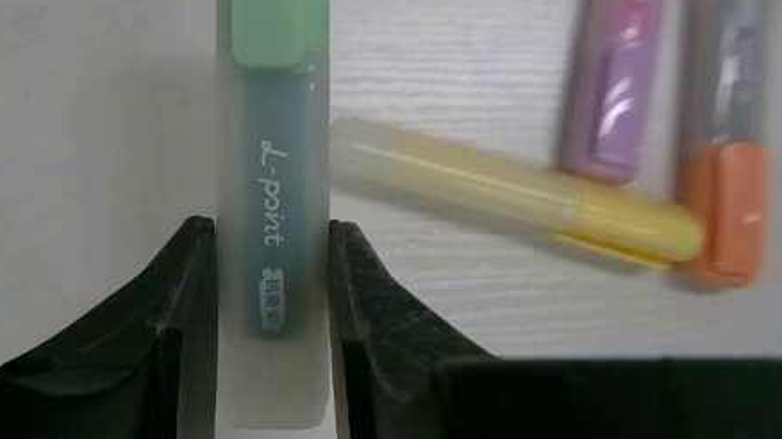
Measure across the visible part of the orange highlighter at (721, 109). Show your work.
Actual span ≈ 2.3 cm
Opposite edges: (686, 109), (762, 111)
Span in the image = √((762 - 686)² + (111 - 109)²) = 76 px
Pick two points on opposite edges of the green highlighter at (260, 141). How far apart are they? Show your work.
Actual span ≈ 2.2 cm
Opposite edges: (221, 142), (328, 141)
Span in the image = √((328 - 221)² + (142 - 141)²) = 107 px
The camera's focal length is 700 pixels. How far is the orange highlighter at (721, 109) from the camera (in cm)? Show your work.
Distance = focal length × actual span / span in the image = 700 × 2.3 / 76 = 21.2 cm
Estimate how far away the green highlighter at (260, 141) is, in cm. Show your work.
Distance = focal length × actual span / span in the image = 700 × 2.2 / 107 = 14.4 cm
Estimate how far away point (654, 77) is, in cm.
22.3
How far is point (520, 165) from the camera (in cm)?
21.9
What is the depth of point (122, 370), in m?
0.072
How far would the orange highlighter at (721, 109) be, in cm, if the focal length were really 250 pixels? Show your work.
Distance = focal length × actual span / span in the image = 250 × 2.3 / 76 = 7.6 cm
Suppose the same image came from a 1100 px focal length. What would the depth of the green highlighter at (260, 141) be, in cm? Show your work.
Distance = focal length × actual span / span in the image = 1100 × 2.2 / 107 = 22.6 cm
